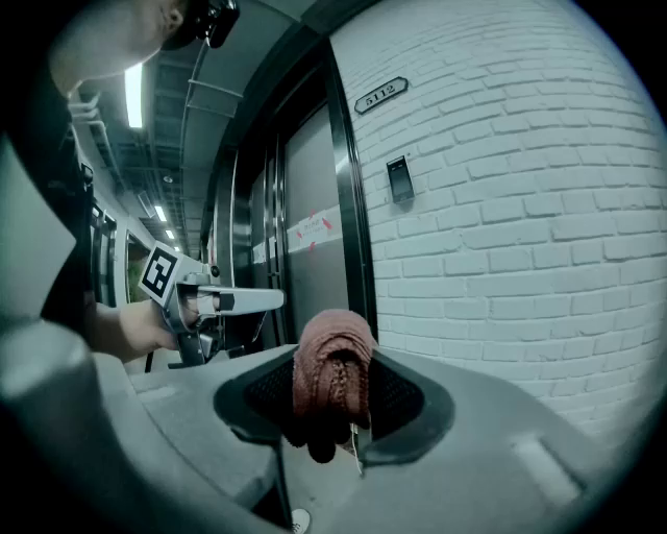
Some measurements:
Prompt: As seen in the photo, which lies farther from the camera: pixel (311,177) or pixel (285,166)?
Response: pixel (285,166)

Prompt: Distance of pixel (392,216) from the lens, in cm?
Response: 50.3 centimeters

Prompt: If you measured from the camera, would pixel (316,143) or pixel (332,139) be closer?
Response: pixel (332,139)

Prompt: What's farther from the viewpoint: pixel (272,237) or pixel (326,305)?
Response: pixel (272,237)

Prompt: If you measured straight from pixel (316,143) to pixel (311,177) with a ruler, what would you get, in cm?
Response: 29.3 centimeters

